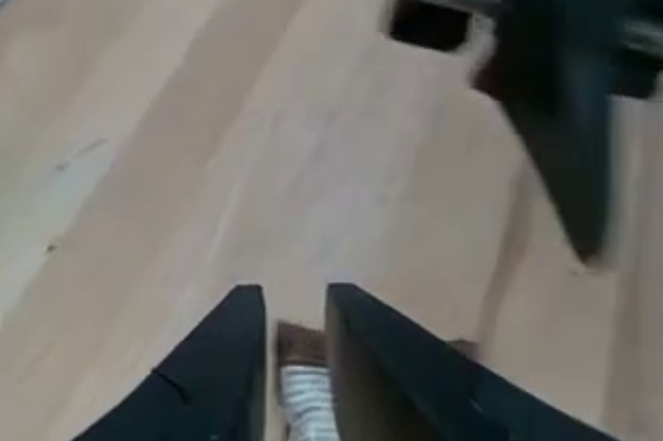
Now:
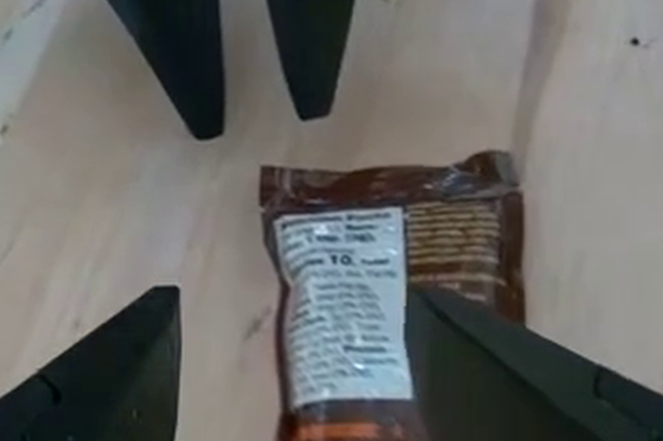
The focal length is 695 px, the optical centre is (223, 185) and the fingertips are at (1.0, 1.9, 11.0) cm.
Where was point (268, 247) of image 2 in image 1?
[275, 390]
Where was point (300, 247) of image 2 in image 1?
[304, 394]
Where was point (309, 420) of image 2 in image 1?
out of view
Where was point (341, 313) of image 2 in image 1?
out of view
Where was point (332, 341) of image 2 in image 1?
out of view
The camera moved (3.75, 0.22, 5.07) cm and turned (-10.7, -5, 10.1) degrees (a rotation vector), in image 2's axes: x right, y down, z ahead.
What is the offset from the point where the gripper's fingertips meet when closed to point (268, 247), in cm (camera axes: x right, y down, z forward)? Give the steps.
In image 1: (275, 390)
Lens distortion: small
With the camera's turn undone = (275, 390) rotated by (10.7, 5, -10.1) degrees = (357, 240)
Shift in x = 357 − 268 = 89 px
Pixels from centre = 357 − 223 = 134 px
Depth = (focal length × move right − pixels from centre × move ahead) / shift = (695 × 3.75 − 134 × 5.07) / 89 = (2606.25 − 679.38) / 89 = 1926.87 / 89 = 21.7 cm
Right of the camera = (x − centre x) × depth / focal length = (268 − 223) × 21.7 / 695 = 1.4 cm
Down from the camera = (y − centre y) × depth / focal length = (247 − 185) × 21.7 / 695 = 1.9 cm
Offset = (right, down, depth) − fingertips = (1.4, 1.9, 21.7) − (1.0, 1.9, 11.0) = (0.4, 0.0, 10.7) cm
Between the fingers? no
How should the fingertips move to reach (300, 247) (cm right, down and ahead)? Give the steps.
In image 1: (304, 394)
Lens distortion: small
With the camera's turn undone = (304, 394) rotated by (10.7, 5, -10.1) degrees = (386, 239)
Shift in x = 386 − 300 = 86 px
Pixels from centre = 386 − 223 = 163 px
Depth = (focal length × move right − pixels from centre × move ahead) / shift = (695 × 3.75 − 163 × 5.07) / 86 = (2606.25 − 826.41) / 86 = 1779.84 / 86 = 20.7 cm
Right of the camera = (x − centre x) × depth / focal length = (300 − 223) × 20.7 / 695 = 2.3 cm
Down from the camera = (y − centre y) × depth / focal length = (247 − 185) × 20.7 / 695 = 1.8 cm
Offset = (right, down, depth) − fingertips = (2.3, 1.8, 20.7) − (1.0, 1.9, 11.0) = (1.3, -0.1, 9.7) cm
Between the fingers? no
